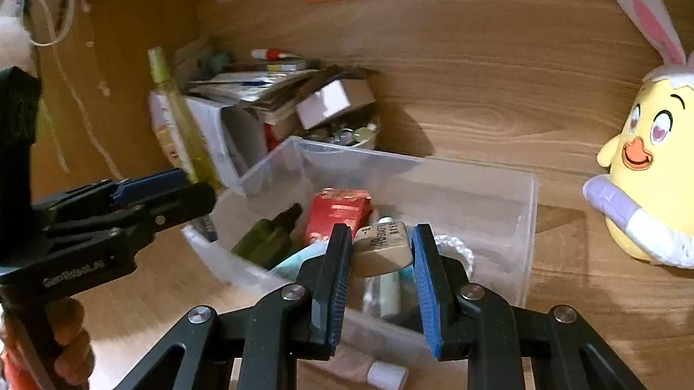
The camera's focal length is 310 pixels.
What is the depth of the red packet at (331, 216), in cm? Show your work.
Real size ~ 6.0 cm
Opposite edges: (308, 216), (368, 216)
Size in pixels = 368 - 308 = 60 px
Depth = focal length * real size / size in pixels = 310 * 6.0 / 60 = 31.0 cm
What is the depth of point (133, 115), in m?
0.385
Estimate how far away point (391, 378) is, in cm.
16.1
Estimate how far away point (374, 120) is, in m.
0.378
